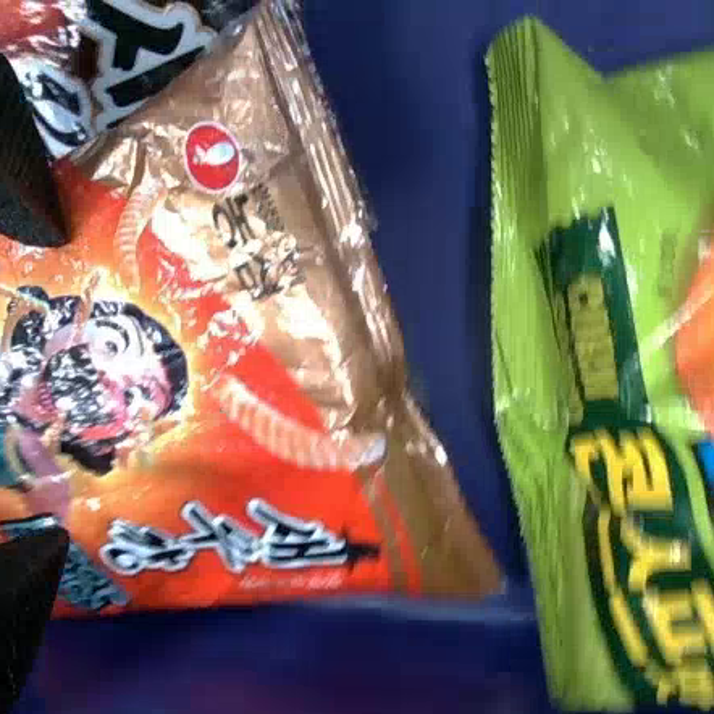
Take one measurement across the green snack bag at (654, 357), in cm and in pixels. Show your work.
Actual size ≈ 14.4 cm
Endpoints: (654, 65), (654, 706)
Size in the image = 706 − 65 = 641 px
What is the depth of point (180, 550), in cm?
21.5
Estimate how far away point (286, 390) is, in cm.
18.2
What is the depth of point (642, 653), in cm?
14.2
